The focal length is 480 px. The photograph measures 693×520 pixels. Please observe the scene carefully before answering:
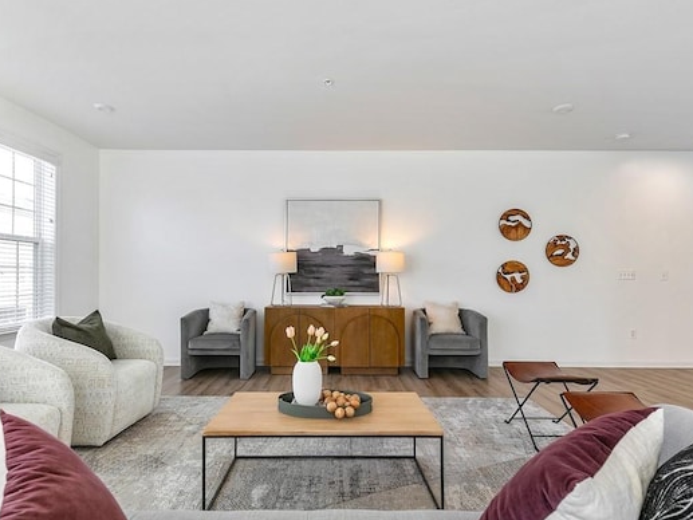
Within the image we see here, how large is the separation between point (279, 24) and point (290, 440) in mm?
2684

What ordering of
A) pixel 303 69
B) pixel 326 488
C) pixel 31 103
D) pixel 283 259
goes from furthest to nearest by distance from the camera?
pixel 283 259
pixel 31 103
pixel 303 69
pixel 326 488

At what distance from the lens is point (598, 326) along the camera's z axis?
6.09 metres

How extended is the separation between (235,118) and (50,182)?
2170mm

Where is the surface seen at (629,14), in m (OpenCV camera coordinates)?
(1.67, -1.45, 2.94)

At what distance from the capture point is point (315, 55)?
11.2 ft

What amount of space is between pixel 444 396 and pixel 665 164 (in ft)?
14.1

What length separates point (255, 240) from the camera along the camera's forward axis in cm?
599

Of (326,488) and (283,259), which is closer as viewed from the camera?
(326,488)

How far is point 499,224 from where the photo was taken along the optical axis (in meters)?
6.11

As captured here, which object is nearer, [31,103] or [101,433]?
[101,433]

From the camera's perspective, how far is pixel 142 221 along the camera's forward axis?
5961 millimetres

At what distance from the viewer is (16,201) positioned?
4481mm

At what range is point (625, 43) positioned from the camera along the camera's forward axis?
3.31 metres

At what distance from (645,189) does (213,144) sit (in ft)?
17.6

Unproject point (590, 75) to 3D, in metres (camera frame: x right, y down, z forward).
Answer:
(1.89, -1.43, 3.84)

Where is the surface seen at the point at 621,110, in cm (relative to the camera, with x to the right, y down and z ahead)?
(257, -140, 465)

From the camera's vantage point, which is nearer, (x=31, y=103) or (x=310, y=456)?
(x=310, y=456)

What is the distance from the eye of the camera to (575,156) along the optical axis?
6.17m

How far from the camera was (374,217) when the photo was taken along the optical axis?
601 centimetres

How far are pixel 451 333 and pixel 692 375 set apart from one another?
110 inches

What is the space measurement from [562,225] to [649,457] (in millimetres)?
5659

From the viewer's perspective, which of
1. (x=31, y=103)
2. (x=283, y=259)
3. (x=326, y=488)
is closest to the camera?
(x=326, y=488)
